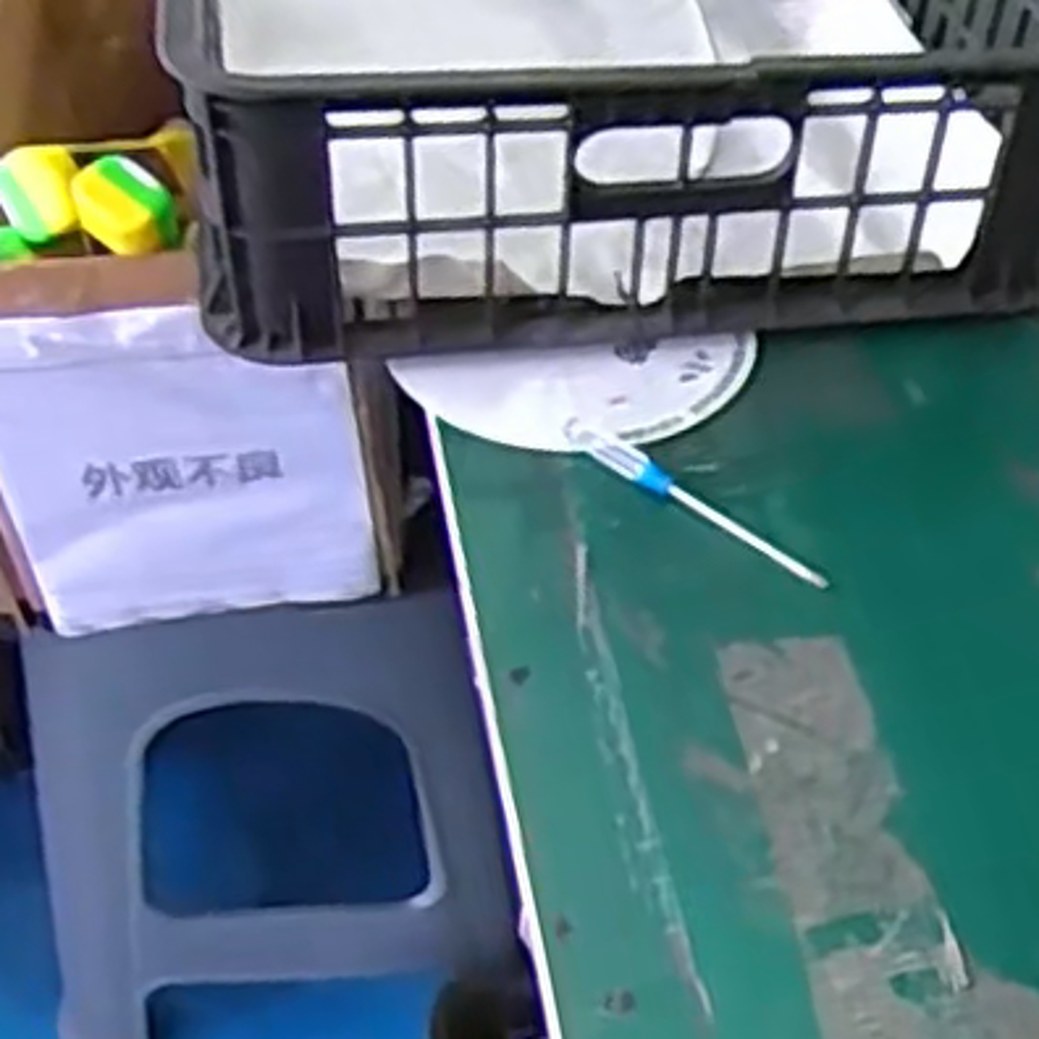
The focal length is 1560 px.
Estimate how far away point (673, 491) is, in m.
0.633
